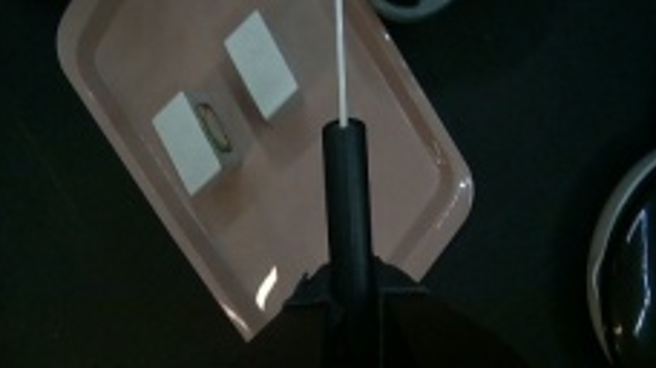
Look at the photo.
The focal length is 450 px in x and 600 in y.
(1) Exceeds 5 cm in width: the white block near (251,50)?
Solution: no
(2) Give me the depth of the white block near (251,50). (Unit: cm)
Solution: Along the camera's viewing axis, the white block near (251,50) is 21.6 cm out.
